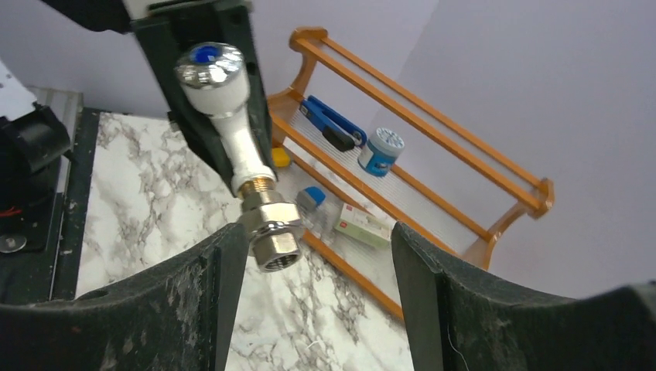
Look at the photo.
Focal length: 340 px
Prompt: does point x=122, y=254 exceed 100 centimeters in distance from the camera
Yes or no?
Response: no

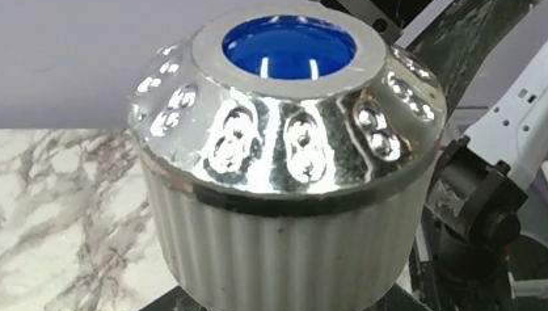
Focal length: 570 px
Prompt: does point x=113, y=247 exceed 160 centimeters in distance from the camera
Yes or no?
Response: no

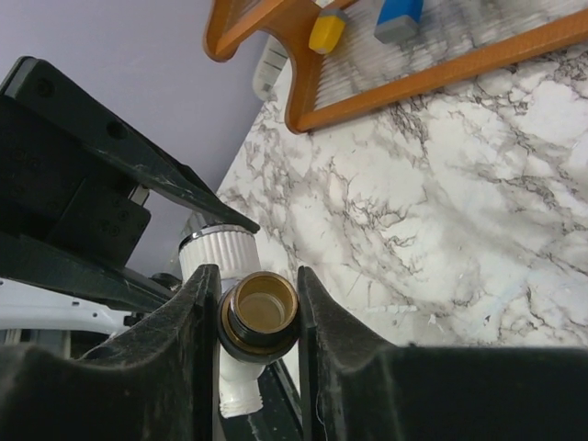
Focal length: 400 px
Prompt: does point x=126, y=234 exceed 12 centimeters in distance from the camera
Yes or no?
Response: yes

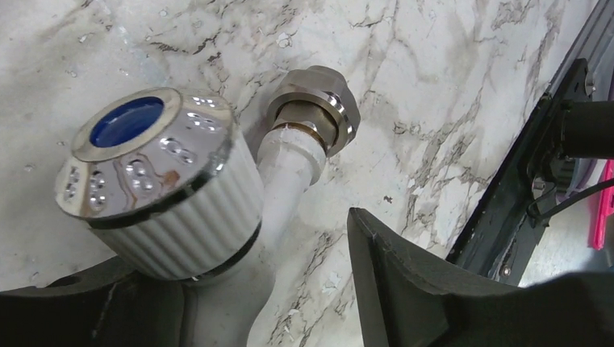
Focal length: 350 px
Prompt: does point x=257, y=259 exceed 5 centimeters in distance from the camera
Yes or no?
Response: yes

